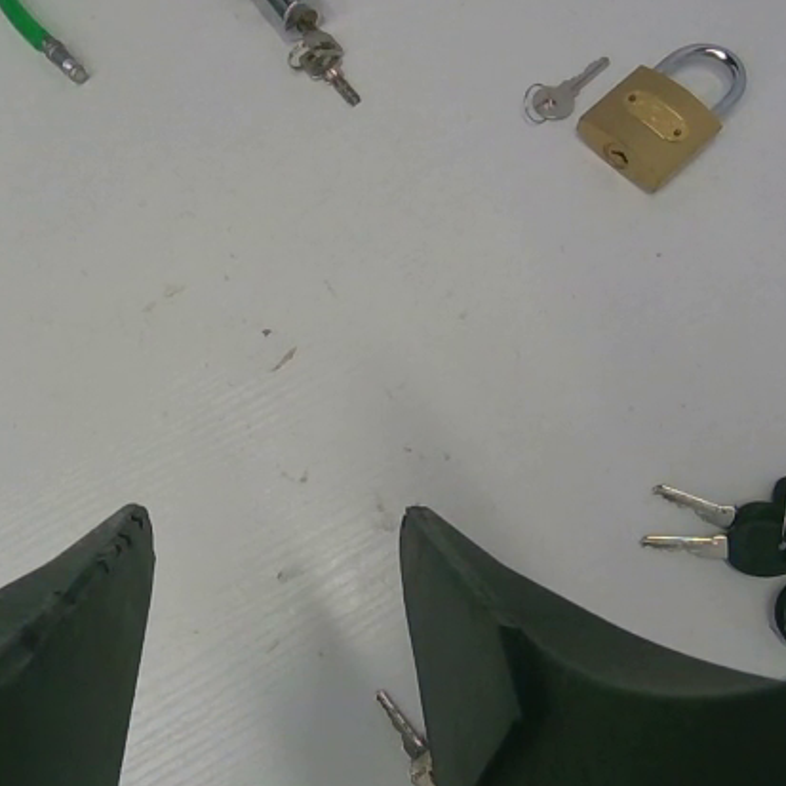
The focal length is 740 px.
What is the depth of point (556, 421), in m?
0.317
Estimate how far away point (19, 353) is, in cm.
36.6
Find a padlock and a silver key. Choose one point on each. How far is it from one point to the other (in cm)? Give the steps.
Padlock: at (651, 124), depth ≈ 32.6 cm
Silver key: at (550, 101), depth ≈ 35.3 cm
Offset in the image plane ≈ 4.2 cm
Depth offset = 35.3 − 32.6 = 2.7 cm
Straight-line distance = √(offset in the image plane² + depth offset²) = √(4.2² + 2.7²) = 5.0 cm
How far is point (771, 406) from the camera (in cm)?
30.5
